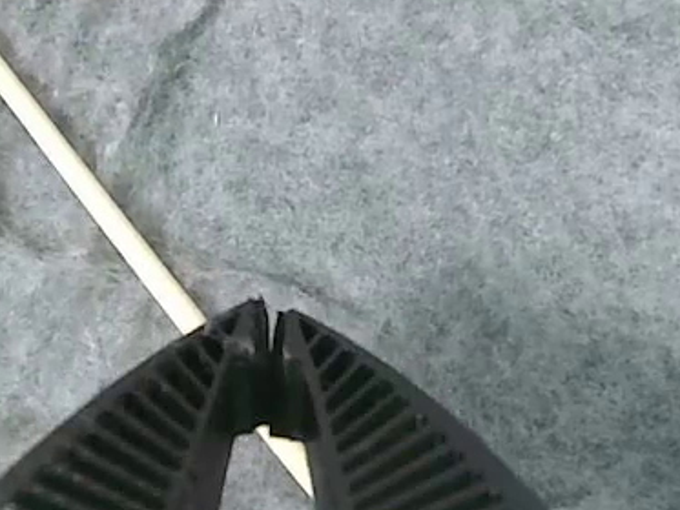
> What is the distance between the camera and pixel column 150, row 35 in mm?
198 millimetres.
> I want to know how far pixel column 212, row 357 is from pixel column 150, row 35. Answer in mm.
111 millimetres.
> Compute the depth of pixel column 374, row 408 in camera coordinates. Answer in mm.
104 millimetres.
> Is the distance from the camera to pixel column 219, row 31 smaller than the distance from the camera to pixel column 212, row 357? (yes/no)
No.
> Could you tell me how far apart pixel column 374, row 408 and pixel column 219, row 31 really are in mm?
122 millimetres.
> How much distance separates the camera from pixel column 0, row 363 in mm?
178 millimetres.
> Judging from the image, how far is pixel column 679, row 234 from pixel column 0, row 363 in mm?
144 millimetres.
